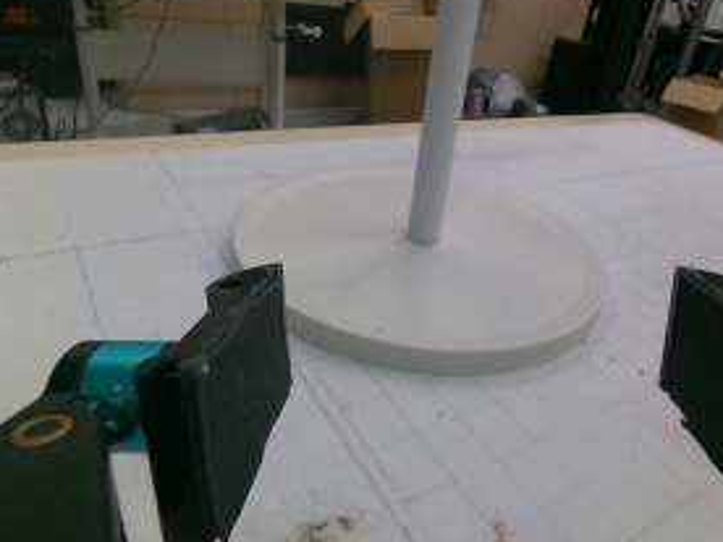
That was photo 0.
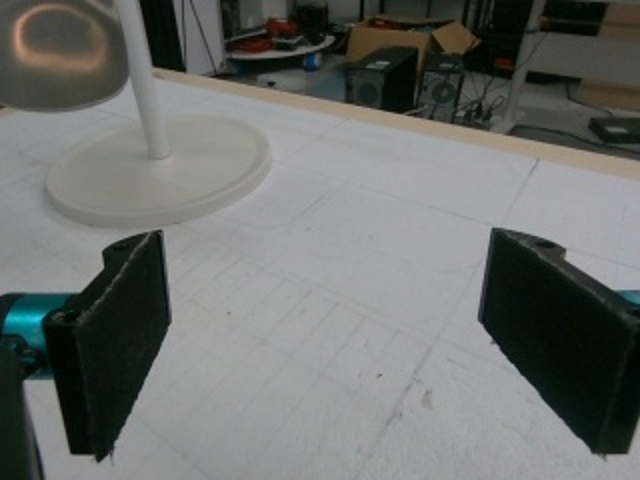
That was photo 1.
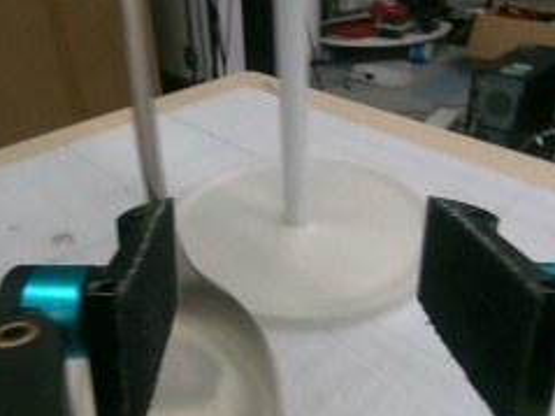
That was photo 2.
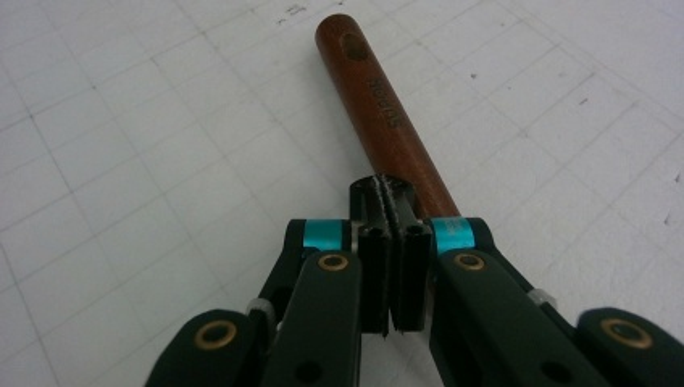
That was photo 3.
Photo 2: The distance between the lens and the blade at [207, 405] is 19.0cm.
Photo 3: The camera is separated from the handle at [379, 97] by 12.0cm.
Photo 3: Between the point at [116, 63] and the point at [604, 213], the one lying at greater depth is the point at [116, 63].
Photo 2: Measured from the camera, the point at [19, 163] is 51.8cm away.
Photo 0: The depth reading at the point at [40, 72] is 256.8cm.
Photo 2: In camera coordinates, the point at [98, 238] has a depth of 39.9cm.
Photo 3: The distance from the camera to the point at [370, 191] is 9.0cm.
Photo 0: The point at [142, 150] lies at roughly 43.8cm from the camera.
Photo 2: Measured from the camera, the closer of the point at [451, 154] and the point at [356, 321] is the point at [356, 321].
